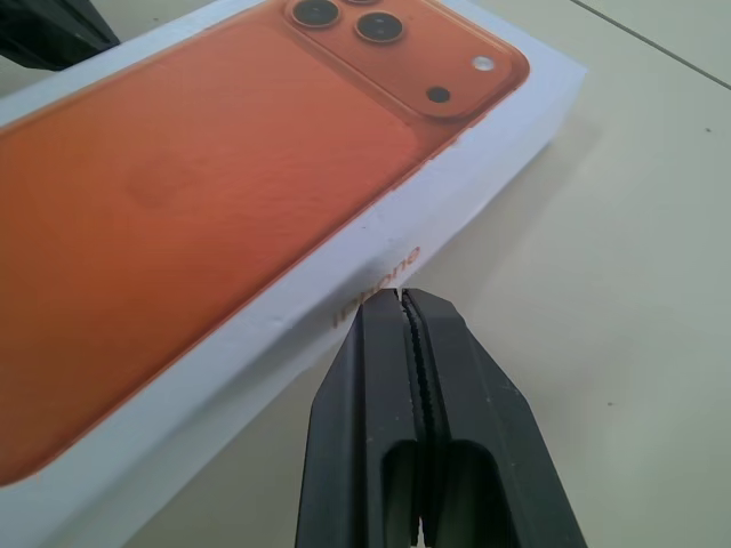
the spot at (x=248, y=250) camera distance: 93mm
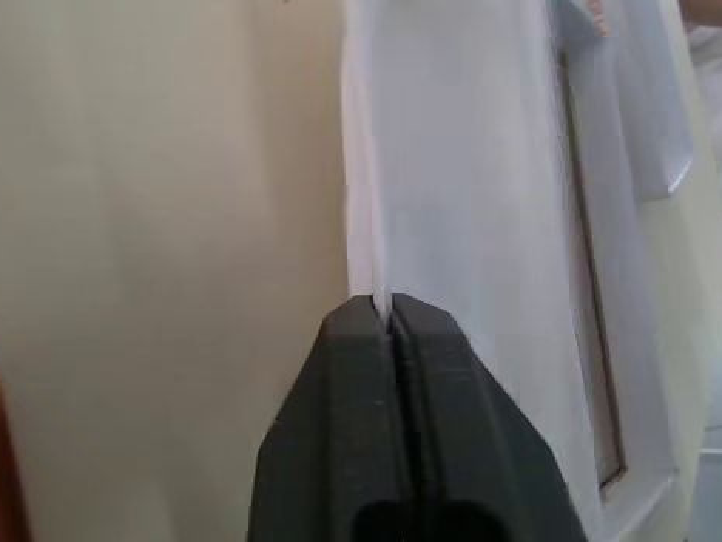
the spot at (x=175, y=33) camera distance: 102mm
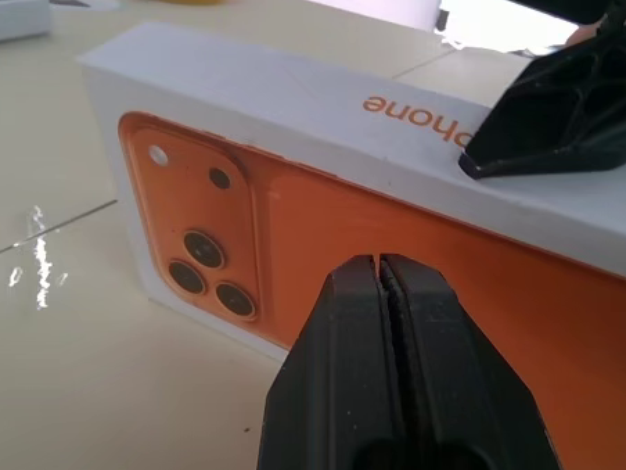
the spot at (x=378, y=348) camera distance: 65mm
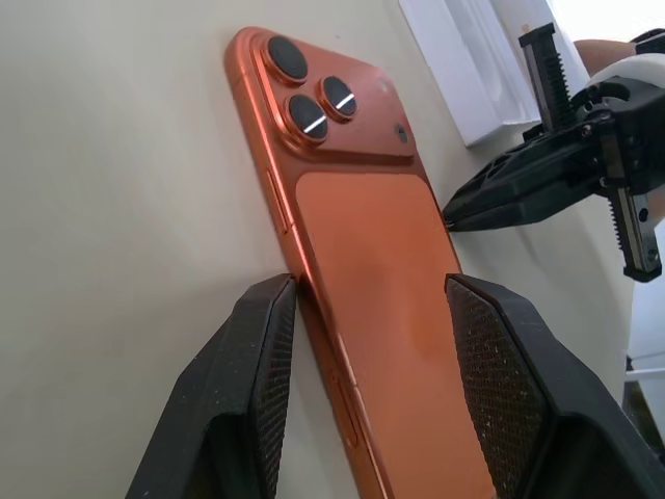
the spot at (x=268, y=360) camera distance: 70mm
